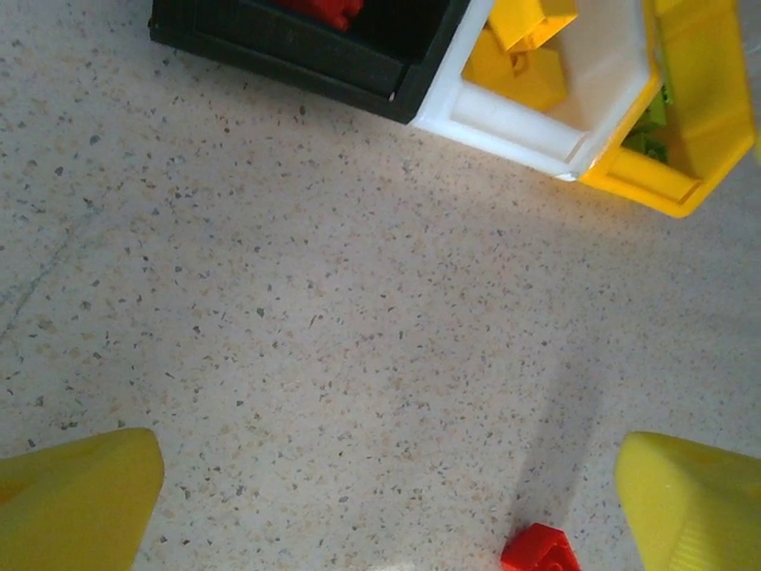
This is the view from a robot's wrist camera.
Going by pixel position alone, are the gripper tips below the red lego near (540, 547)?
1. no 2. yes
1. no
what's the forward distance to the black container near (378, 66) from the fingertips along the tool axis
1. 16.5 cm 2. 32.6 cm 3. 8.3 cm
1. 16.5 cm
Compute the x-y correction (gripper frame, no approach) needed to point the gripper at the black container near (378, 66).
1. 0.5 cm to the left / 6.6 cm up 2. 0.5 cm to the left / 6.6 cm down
1. 0.5 cm to the left / 6.6 cm up
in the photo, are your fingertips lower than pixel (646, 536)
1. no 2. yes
1. no
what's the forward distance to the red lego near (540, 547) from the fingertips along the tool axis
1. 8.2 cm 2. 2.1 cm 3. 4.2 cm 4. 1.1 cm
1. 8.2 cm
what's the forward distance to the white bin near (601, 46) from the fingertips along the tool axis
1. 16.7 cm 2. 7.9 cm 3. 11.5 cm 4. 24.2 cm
4. 24.2 cm
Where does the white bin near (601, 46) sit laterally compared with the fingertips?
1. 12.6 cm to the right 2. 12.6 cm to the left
1. 12.6 cm to the right
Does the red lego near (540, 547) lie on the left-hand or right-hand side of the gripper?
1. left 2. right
2. right
